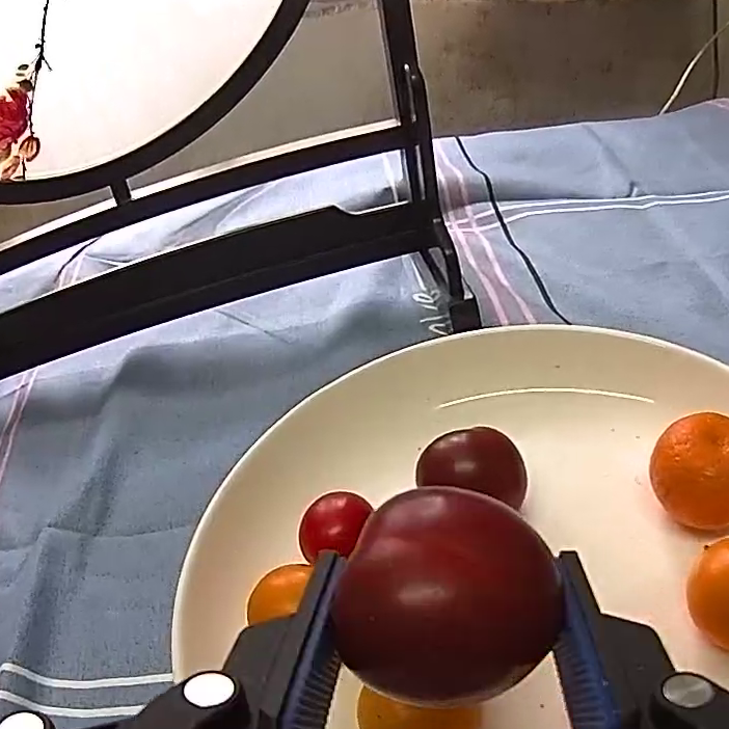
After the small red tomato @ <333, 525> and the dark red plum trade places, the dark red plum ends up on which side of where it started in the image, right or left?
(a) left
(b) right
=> a
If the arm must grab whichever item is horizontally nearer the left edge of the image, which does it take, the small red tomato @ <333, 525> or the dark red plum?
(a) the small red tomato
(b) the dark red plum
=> a
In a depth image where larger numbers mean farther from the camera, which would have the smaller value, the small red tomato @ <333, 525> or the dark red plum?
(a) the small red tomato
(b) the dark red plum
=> b
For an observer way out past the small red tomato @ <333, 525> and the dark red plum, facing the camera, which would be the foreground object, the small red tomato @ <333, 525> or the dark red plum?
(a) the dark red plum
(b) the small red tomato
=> b
